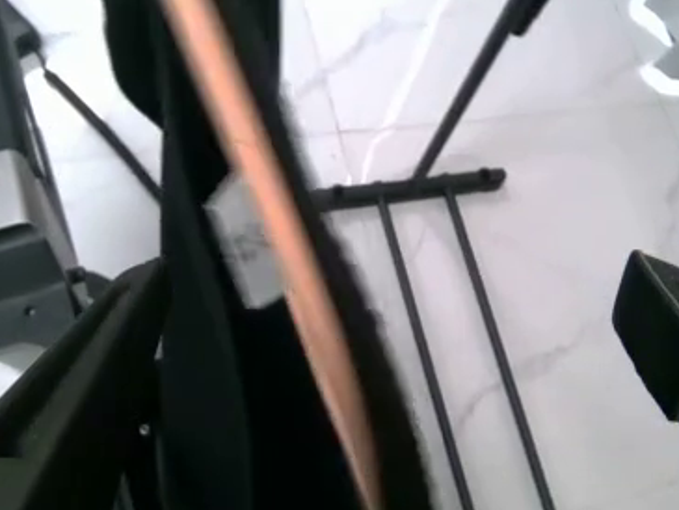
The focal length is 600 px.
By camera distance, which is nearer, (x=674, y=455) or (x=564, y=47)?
(x=674, y=455)

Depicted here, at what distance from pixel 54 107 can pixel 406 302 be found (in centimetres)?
74.7

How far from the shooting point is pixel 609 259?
3.945 feet

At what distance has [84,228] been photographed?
1.061m

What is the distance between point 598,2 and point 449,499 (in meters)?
1.184

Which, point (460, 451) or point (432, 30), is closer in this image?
point (460, 451)

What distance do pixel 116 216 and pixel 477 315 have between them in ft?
2.231

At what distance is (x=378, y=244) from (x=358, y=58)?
1.423ft

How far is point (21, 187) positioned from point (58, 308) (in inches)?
2.89

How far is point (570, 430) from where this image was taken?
106.3 cm

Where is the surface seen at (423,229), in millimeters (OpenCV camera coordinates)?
(165, -50, 1179)

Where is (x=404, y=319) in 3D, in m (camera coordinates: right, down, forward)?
(0.121, 0.117, 1.101)

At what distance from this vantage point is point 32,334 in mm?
349

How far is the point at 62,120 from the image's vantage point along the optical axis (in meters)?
1.129

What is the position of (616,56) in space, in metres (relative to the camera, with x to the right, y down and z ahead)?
(0.639, -0.456, 1.387)

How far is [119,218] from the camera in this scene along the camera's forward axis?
3.533 feet

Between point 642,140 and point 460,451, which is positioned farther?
point 642,140

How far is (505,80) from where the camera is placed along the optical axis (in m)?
1.337

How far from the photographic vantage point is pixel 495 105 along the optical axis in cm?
131.0

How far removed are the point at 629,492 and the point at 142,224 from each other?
0.989m

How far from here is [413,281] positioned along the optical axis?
113.3 centimetres
